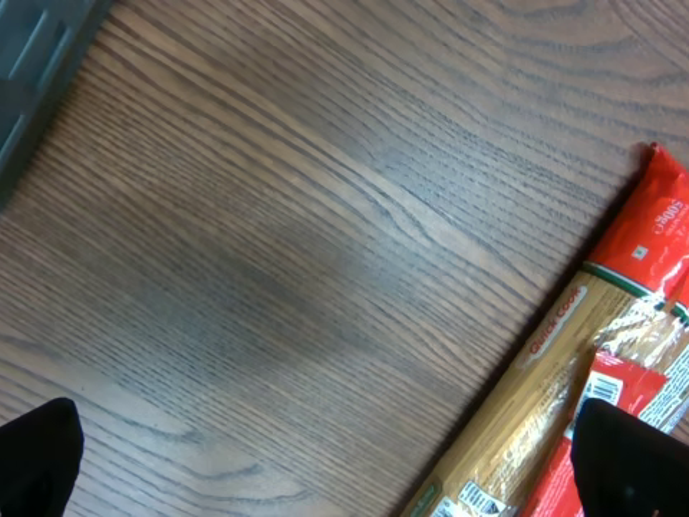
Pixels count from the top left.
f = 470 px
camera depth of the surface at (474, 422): 24 cm
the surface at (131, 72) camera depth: 21 cm
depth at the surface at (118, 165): 22 cm
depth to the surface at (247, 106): 22 cm
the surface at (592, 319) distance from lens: 22 cm
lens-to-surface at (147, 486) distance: 25 cm
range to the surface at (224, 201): 23 cm
